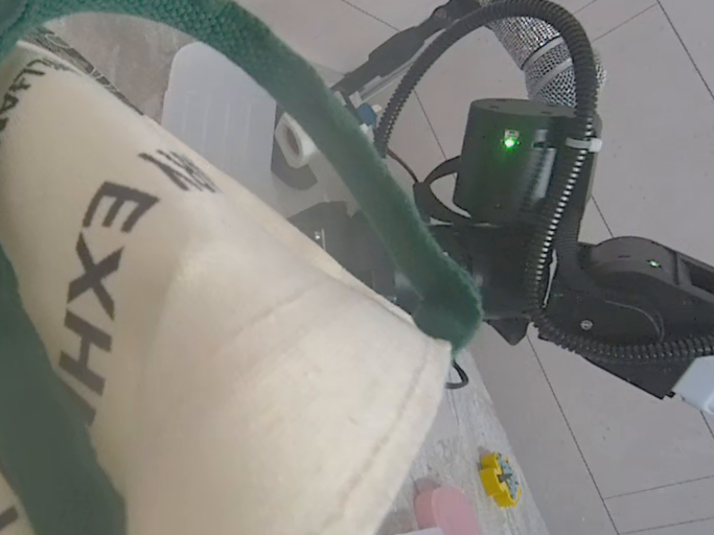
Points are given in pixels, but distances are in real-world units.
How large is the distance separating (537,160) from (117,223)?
0.402 m

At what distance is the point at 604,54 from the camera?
0.882 m

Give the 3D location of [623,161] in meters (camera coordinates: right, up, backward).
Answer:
(0.262, 0.107, -0.878)

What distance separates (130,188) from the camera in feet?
0.365

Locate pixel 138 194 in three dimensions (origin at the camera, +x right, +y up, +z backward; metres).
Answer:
(-0.036, 0.011, -0.110)

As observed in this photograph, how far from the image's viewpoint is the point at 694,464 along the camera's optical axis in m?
0.870

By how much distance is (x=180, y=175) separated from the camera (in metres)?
0.115

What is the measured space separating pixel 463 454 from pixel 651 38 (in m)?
0.454

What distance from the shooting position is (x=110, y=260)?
10.5 cm

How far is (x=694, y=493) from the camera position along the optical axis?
871mm

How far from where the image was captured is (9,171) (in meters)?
0.113

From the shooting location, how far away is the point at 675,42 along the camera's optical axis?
2.808 feet

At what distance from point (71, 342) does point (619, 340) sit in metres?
0.425

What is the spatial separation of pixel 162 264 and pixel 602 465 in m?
0.870

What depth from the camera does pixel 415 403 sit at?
10.1cm

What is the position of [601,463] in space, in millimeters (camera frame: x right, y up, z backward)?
(247, -203, -904)

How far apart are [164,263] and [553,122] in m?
0.413
